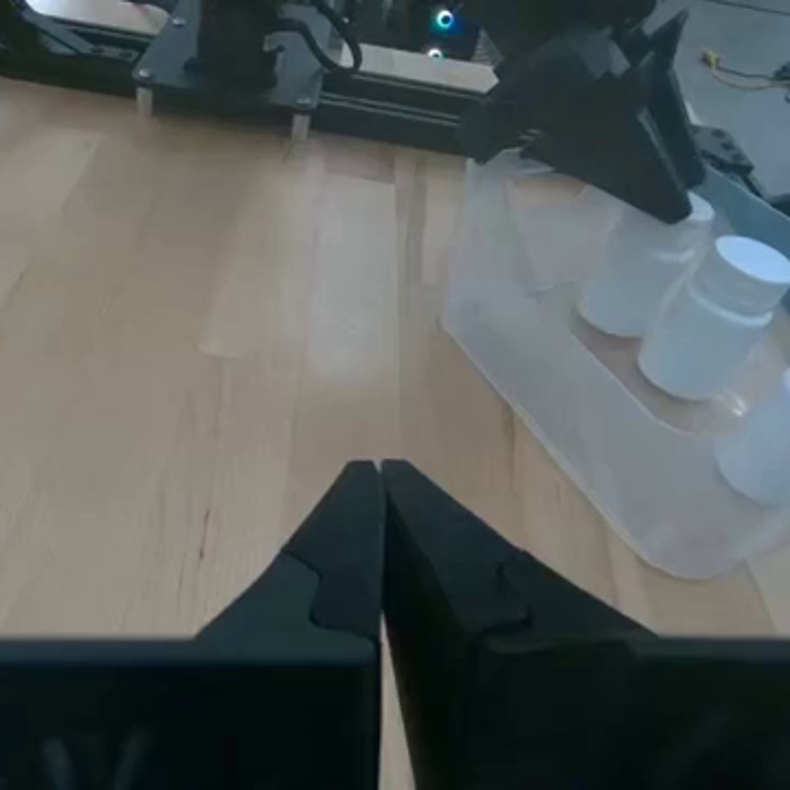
Question: If the goal is to get the bottle near (714, 319) farther from the photo's vertical midline, should I tap its right or left side?
Answer: left

Question: Is it false that the bottle near (714, 319) sits right of the photo's centre?
Answer: no

